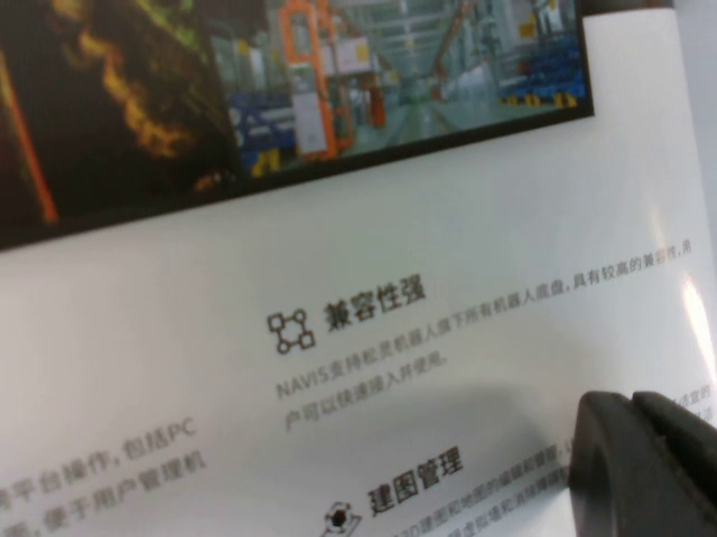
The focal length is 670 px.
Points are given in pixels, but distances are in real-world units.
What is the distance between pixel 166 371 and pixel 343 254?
3.0 centimetres

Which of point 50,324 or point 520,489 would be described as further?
point 520,489

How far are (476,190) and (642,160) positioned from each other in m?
0.04

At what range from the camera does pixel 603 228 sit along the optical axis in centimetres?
12.3

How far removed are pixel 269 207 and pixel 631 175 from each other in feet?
0.23

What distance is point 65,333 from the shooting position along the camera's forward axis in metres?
0.09

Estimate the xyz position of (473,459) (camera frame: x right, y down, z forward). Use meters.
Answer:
(0.019, 0.030, 0.111)

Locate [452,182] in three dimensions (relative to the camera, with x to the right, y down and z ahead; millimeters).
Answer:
(16, -15, 108)

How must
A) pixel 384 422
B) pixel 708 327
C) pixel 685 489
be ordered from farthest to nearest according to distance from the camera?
pixel 708 327, pixel 384 422, pixel 685 489

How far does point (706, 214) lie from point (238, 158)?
0.10 metres

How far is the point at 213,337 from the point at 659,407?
68mm

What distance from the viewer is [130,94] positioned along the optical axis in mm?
89

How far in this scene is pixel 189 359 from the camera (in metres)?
0.09

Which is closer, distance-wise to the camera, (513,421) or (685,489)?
(685,489)

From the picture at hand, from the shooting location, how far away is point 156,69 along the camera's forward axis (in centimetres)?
9.0

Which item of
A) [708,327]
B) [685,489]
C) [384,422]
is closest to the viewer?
[685,489]

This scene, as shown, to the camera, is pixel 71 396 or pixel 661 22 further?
pixel 661 22

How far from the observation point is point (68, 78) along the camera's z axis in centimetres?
8.6

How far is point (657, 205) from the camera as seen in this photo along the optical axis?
12.9 cm

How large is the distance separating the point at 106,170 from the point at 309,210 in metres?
0.03

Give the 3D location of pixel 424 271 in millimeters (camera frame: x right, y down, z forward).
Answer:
(11, -1, 107)

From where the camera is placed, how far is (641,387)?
0.13 m

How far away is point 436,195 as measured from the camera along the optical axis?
10.7 cm
